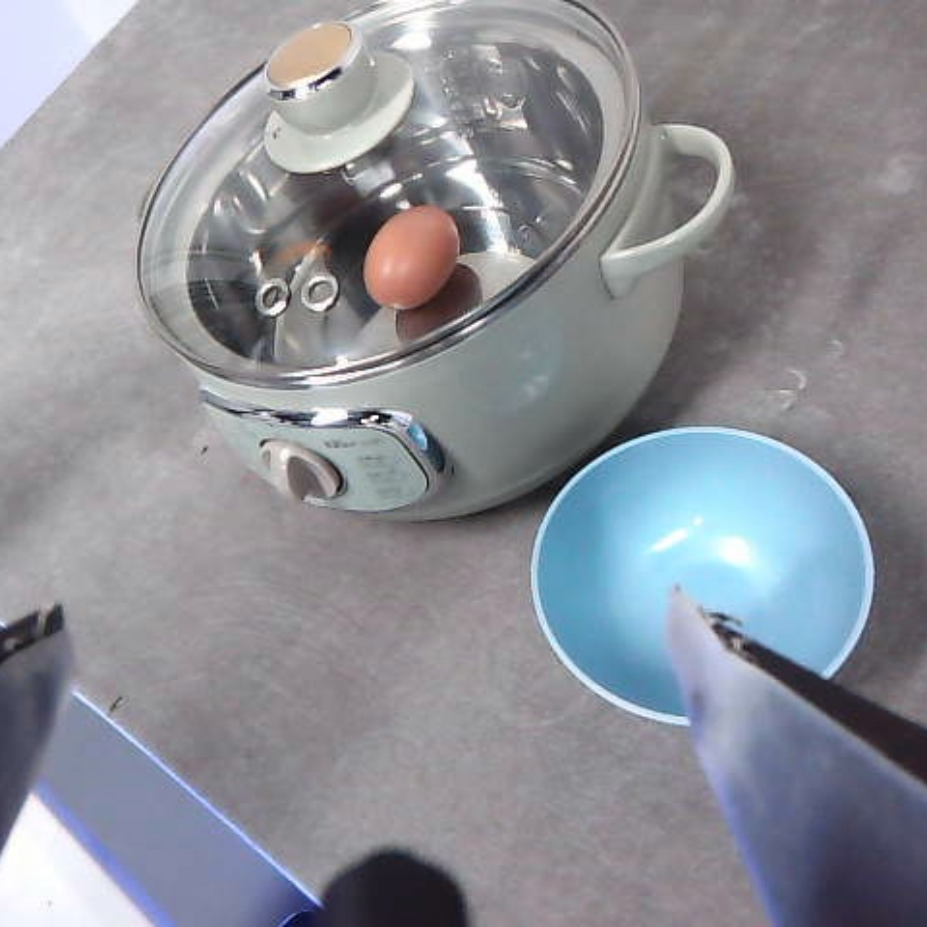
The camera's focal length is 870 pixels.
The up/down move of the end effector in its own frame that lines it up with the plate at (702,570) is 104 millimetres down.
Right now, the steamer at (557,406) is 247 millimetres from the gripper tips.
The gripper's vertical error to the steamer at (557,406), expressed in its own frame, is 38 millimetres down.
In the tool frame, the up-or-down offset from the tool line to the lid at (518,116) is 75 millimetres up.
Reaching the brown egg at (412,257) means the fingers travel 17 millimetres to the right, 11 millimetres up and 317 millimetres forward.
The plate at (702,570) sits 368 millimetres from the camera.
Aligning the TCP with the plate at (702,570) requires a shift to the right.
